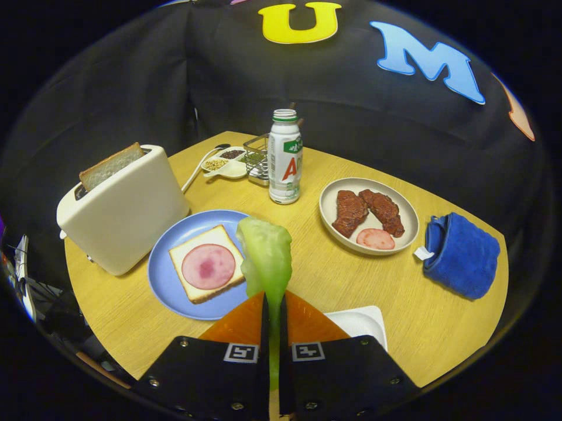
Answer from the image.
Which of the blue plate at (171, 292) and the beige plate at (329, 202) is the camera farther from?
the beige plate
If you measured straight from the spot at (275, 306) to the white bottle at (284, 156) with a ruler, what would you get?
260 millimetres
how far away is the white tray at (362, 323) from the camera in this shot
191 millimetres
Estimate depth: the spot at (180, 321).
191 millimetres
distance the spot at (180, 321) and the beige plate at (329, 202)
358 millimetres
Which is farther away in this picture, the cream toaster at (127, 208) or the white bottle at (284, 156)?
the white bottle
How far into the scene is the bread slice at (197, 292), counting from the camera?
215 millimetres
Give the depth of the spot at (329, 228) relative to the camera.
315 millimetres
